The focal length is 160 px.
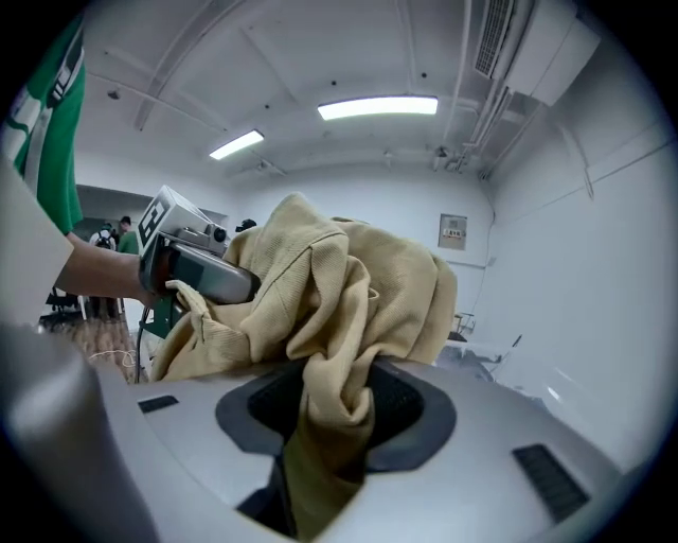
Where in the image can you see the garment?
[335,414]

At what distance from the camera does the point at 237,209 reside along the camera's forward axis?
3719 millimetres

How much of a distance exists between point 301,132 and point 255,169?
145.0 centimetres

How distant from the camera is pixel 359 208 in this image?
2680 mm

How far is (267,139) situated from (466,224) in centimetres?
368.8

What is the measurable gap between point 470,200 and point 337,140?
2437 millimetres

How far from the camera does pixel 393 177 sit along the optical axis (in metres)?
2.430

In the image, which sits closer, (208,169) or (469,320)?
(469,320)

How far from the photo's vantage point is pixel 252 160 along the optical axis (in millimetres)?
2824

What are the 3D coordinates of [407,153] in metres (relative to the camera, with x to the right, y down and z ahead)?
(1.052, -1.859, 1.968)

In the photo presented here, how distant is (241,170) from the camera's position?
9.937ft

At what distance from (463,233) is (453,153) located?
124.7 cm

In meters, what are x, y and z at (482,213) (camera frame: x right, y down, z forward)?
(2.347, -1.008, 1.978)

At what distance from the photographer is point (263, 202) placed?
3385mm

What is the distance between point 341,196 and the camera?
277.1 centimetres

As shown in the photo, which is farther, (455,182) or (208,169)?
(208,169)

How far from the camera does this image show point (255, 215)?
3489 mm
